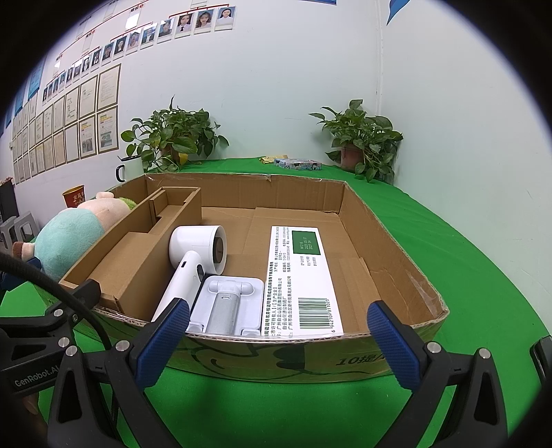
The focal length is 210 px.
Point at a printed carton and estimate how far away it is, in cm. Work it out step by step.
Pixel: (304, 279)
Edges: (265, 281), (332, 282)
Apparent size = √((332 - 265)² + (282 - 281)²) = 67 px
Actual size ≈ 6.2 cm
Depth = focal length × actual size / apparent size = 210 × 6.2 / 67 = 19.4 cm
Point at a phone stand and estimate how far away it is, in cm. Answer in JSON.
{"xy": [228, 303], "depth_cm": 18.2}
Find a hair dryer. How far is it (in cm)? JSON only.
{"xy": [197, 255], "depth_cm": 21.1}
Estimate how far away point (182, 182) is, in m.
0.411
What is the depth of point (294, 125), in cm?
105.3
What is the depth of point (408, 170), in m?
0.754
